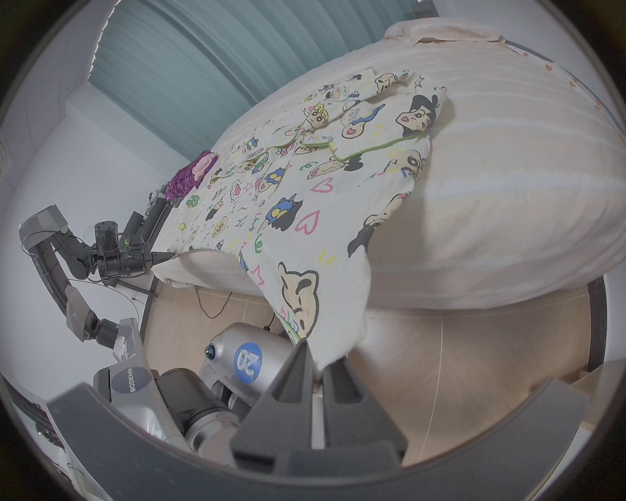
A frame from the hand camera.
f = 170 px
Please report the distance between the lens and pixel (374,246). Use centimeters.
15.1cm
Pixel (242,283) and pixel (245,108): which is further from the camera?
pixel (245,108)
Which of these two is further from the camera: pixel (413,245), pixel (439,348)?
pixel (439,348)
How far is pixel (443,377) from me, looking through this camera, in centimeters?
31.0cm
How far does pixel (413,245) sit from pixel (401,235), in centimeters?
1.4cm
Give me the range from the camera to pixel (401,235). Use centimeters.
13.3cm
Distance, pixel (245,108) to pixel (439,348), in centimeters?
232.9cm
How far is pixel (242,283) located from pixel (443,377), in centimeters?
57.1cm
